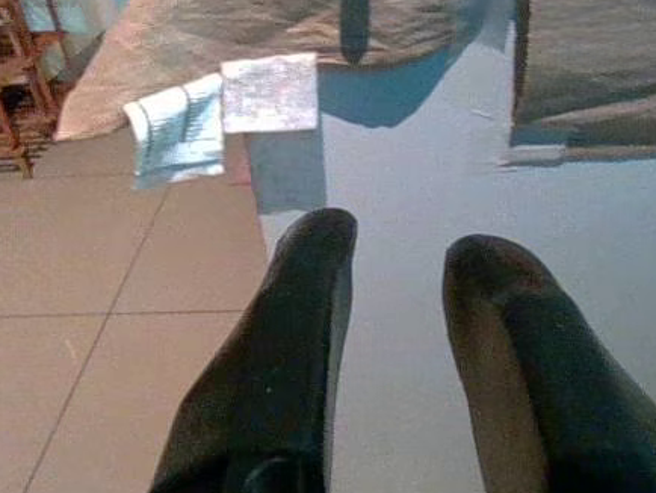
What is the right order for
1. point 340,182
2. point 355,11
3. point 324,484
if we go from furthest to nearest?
1. point 340,182
2. point 355,11
3. point 324,484

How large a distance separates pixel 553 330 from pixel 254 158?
1.472 ft

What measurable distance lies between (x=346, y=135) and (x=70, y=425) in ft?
2.652

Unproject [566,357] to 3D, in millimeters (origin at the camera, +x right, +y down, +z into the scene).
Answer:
(26, 12, 65)

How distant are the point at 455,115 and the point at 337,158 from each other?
100 millimetres

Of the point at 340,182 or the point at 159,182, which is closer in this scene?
the point at 159,182

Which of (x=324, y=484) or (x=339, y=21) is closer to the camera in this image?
(x=324, y=484)

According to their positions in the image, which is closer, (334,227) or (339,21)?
(334,227)

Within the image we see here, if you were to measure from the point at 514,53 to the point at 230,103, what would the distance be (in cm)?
20.6

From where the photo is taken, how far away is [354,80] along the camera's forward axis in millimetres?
451

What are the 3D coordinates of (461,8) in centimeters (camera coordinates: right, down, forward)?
(9.1, -16.1, 40.1)

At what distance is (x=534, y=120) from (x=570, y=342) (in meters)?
0.413

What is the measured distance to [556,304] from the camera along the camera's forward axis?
73mm

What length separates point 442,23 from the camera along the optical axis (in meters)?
0.405

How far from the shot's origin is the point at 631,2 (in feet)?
1.262

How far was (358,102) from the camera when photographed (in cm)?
46.2

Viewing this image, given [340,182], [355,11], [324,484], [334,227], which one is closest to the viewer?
[324,484]

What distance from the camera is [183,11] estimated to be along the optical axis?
398 millimetres

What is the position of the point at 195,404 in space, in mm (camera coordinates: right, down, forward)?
(-14, 17, 66)

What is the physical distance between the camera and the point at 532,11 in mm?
388

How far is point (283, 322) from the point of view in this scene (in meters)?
0.069

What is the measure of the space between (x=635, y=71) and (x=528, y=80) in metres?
0.076

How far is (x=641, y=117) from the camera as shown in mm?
442
